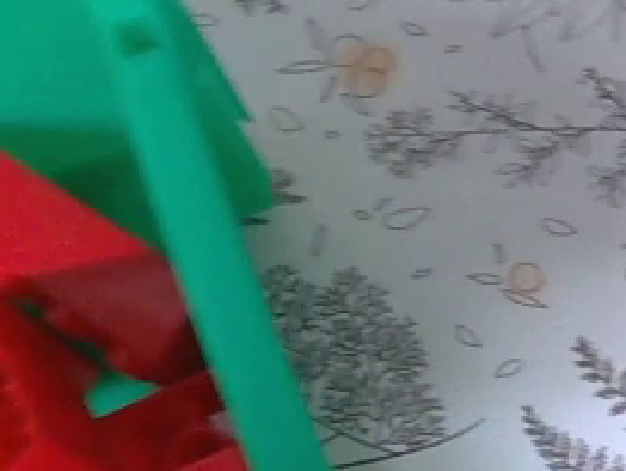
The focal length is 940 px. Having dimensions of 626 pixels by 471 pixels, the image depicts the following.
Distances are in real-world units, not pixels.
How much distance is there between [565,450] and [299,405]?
0.289ft

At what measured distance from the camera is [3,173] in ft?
0.676

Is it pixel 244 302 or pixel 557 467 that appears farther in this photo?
pixel 557 467

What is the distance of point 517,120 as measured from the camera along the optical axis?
225mm

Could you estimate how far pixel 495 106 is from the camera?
227mm

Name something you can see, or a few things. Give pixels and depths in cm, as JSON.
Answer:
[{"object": "green bin", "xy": [223, 338], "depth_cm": 14.2}]

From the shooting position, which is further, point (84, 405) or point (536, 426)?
point (536, 426)

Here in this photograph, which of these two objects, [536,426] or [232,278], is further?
[536,426]

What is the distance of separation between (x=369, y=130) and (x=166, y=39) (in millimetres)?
82

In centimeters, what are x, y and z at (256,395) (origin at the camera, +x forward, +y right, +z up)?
(13.9, -0.8, -2.4)

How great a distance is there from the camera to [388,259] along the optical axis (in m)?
0.221

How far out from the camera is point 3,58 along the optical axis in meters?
0.195

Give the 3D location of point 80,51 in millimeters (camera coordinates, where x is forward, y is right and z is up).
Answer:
(197, -44, 35)

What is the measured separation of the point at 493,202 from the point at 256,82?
0.066 metres

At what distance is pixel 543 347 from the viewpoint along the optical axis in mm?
208

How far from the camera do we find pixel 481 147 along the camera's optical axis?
0.225 m

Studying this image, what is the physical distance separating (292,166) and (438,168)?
0.115 feet

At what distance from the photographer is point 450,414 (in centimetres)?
20.8
